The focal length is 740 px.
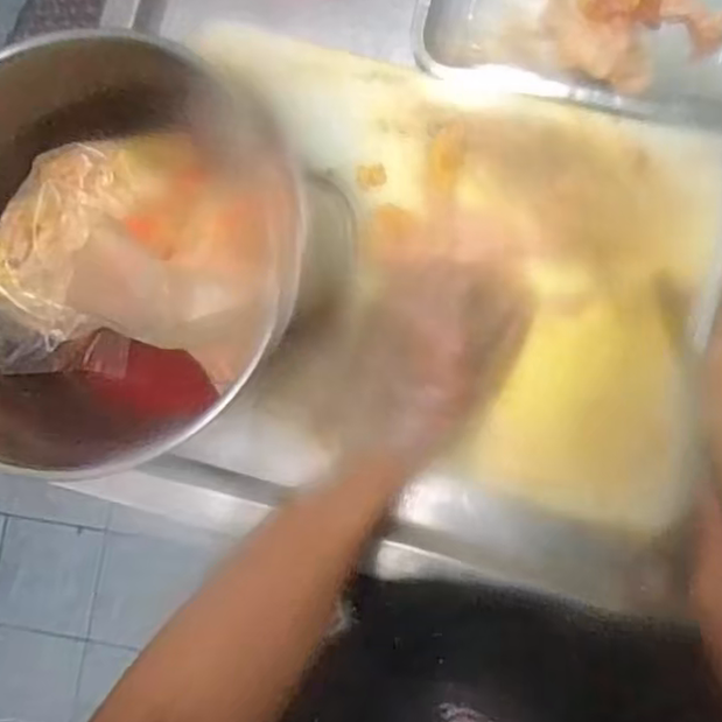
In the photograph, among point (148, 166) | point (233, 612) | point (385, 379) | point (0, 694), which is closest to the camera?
point (233, 612)

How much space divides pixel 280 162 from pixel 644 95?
0.290m

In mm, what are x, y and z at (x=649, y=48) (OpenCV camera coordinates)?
(227, -247, 542)

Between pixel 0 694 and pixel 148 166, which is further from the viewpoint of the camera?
pixel 0 694

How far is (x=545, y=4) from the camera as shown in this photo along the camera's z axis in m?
0.557

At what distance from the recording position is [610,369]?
545 millimetres

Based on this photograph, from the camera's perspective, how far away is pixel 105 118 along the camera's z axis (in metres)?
0.583

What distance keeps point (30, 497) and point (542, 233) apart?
4.090 feet

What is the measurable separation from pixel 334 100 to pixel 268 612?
36.9 centimetres

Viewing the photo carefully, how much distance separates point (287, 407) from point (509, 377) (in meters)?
0.179

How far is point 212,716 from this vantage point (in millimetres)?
379

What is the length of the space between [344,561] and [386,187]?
0.917 feet

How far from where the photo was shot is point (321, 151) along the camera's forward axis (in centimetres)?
57.4

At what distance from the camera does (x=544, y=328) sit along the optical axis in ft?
1.791

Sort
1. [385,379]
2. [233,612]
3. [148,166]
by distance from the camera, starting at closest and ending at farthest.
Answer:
[233,612], [148,166], [385,379]

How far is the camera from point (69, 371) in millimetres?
569

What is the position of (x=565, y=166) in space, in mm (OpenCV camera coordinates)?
(157, -150, 544)

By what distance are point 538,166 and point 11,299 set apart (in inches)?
15.13

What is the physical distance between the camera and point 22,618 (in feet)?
5.007

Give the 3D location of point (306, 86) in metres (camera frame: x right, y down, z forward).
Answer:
(-0.042, -0.213, 0.561)

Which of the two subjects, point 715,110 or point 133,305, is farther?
point 715,110

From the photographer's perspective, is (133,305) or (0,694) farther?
(0,694)

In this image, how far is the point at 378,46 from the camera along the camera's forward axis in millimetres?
576
